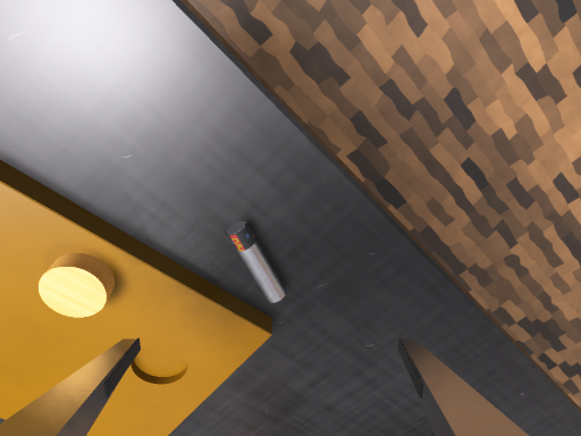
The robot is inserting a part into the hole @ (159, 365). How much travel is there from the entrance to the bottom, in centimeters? 0.5
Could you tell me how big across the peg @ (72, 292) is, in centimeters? 2.7
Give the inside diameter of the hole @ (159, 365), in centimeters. 2.9
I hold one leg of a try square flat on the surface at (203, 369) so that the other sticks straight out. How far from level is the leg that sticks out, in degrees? 90
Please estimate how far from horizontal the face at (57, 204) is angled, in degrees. 89
